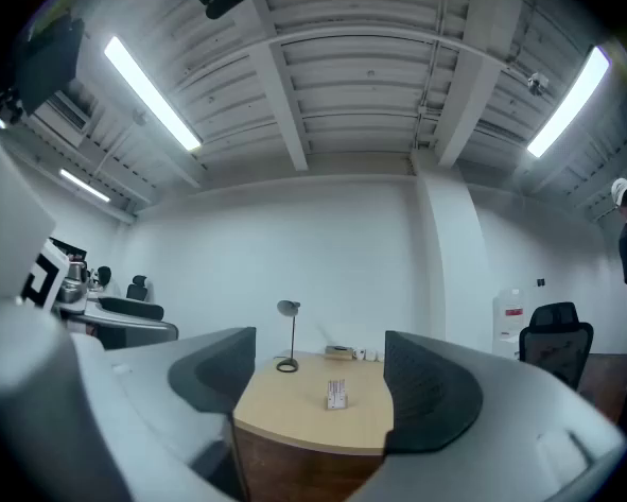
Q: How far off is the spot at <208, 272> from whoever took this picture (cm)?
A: 178.5
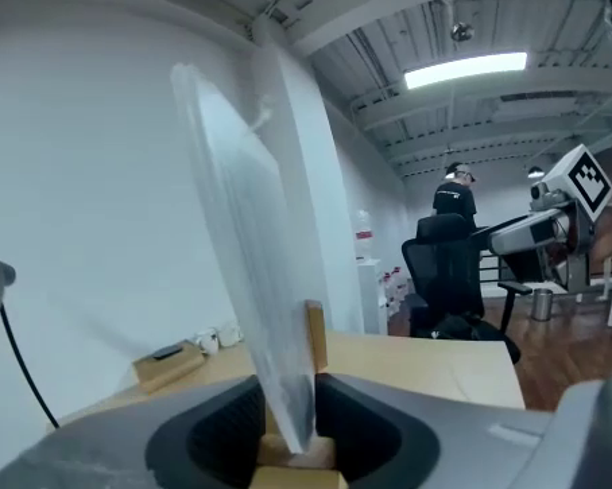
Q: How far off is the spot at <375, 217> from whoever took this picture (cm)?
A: 301.0
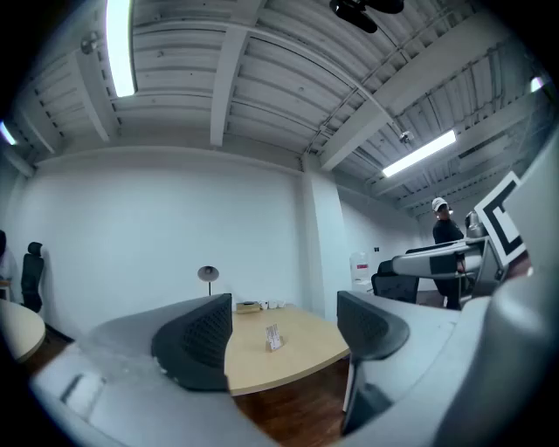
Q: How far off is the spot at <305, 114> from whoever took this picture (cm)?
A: 138.6
